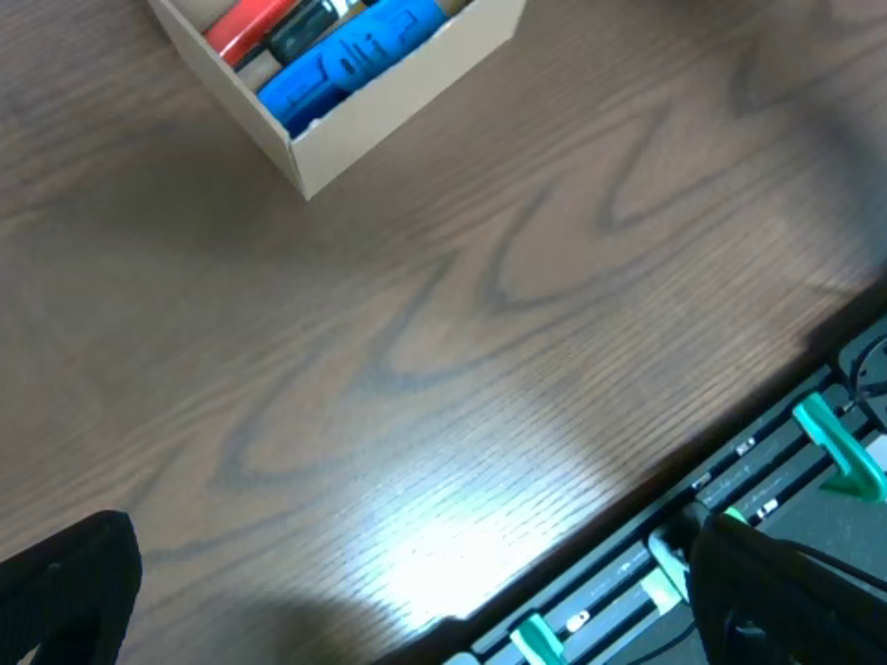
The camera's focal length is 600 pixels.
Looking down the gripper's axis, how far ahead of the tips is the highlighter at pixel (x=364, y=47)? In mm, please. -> It's 362 mm.
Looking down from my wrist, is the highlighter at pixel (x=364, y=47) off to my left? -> yes
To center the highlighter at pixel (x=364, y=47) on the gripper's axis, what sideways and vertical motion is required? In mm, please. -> You'd move 29 mm left and 68 mm up.
